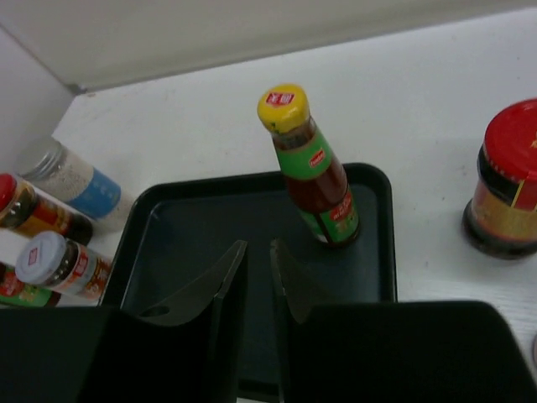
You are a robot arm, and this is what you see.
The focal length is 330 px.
the yellow cap depth along approach from the fingertips: 0.097 meters
the white-capped jar seen at (54, 264) distance from fingertips: 0.322 meters
the yellow cap L-R distance from jaws: 0.013 meters to the right
the white-lidded jar seen at (49, 165) camera depth: 0.370 meters
